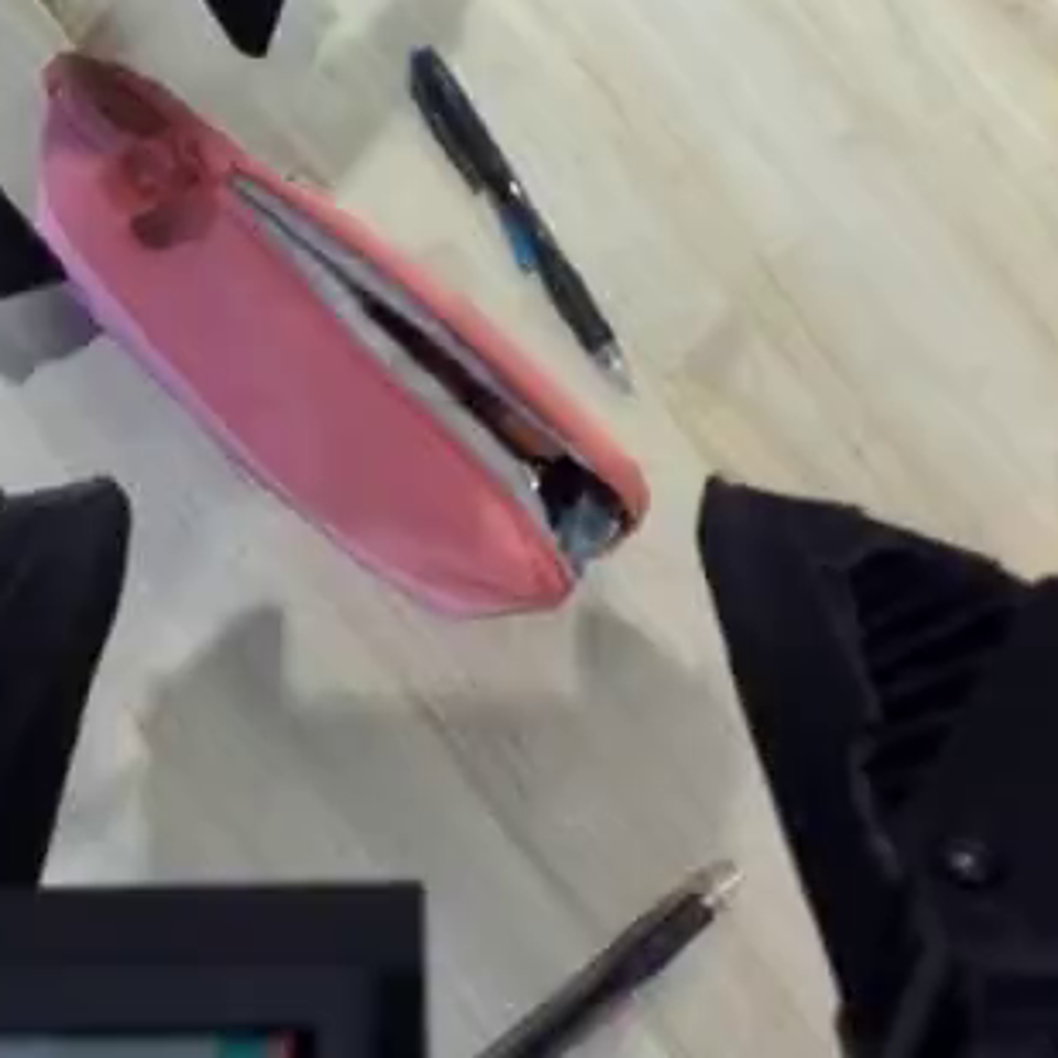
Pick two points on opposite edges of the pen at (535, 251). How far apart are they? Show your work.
Real size ~ 14.0 cm
Opposite edges: (413, 57), (617, 382)
Size in pixels = sqrt((617 - 413)**2 + (382 - 57)**2) = 384 px
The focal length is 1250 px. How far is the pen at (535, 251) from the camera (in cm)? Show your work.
Depth = focal length * real size / size in pixels = 1250 * 14.0 / 384 = 45.6 cm
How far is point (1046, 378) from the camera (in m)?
0.47
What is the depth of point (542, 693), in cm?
43.1
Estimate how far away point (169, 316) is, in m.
0.40
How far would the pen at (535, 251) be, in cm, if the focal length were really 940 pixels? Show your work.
Depth = focal length * real size / size in pixels = 940 * 14.0 / 384 = 34.3 cm
